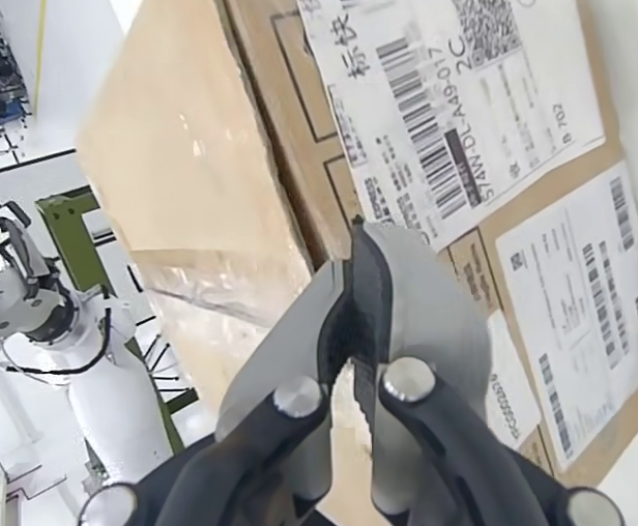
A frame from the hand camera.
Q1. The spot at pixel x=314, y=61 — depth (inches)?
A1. 5

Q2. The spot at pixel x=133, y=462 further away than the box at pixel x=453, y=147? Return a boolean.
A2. True

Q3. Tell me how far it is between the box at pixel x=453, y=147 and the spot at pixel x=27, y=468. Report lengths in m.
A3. 6.94

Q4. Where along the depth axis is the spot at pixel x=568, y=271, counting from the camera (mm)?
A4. 191

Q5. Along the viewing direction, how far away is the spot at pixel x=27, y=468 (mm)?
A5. 5767

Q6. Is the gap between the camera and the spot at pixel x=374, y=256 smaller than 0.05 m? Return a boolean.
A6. False

